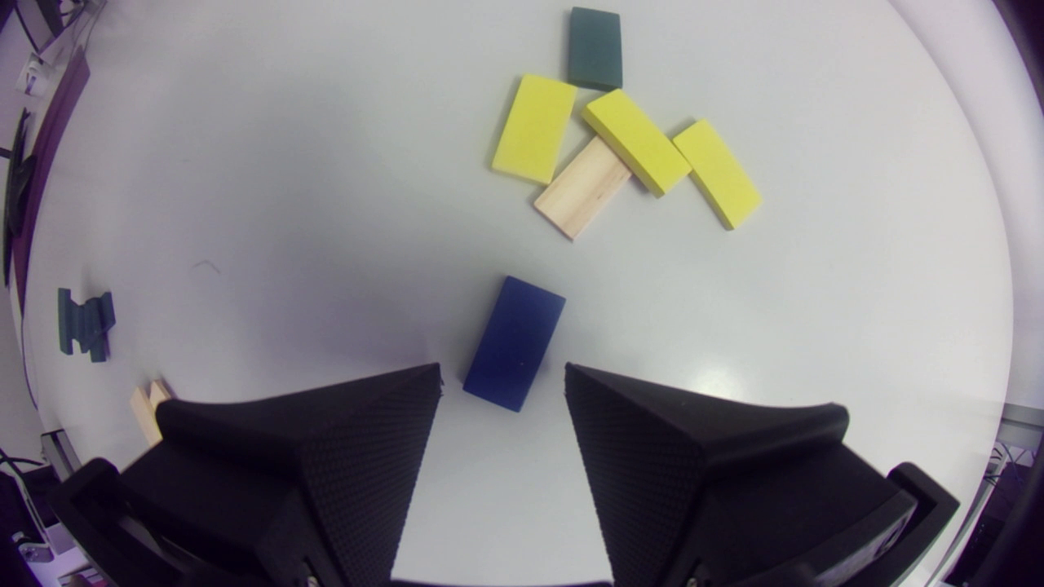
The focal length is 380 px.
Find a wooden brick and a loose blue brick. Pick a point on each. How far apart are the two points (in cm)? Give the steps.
Wooden brick: at (581, 189), depth ≈ 12.4 cm
Loose blue brick: at (514, 342), depth ≈ 12.2 cm
Gap in the image plane ≈ 5.7 cm
Depth gap = 12.4 - 12.2 = 0.2 cm
Straight-line distance = √(gap in the image plane² + depth gap²) = √(5.7² + 0.2²) = 5.7 cm
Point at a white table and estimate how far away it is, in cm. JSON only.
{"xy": [285, 205], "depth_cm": 13.0}
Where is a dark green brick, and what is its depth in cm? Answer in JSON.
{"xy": [595, 49], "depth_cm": 12.6}
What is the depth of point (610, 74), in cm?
12.5
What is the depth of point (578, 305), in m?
0.127
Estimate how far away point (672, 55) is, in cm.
13.1
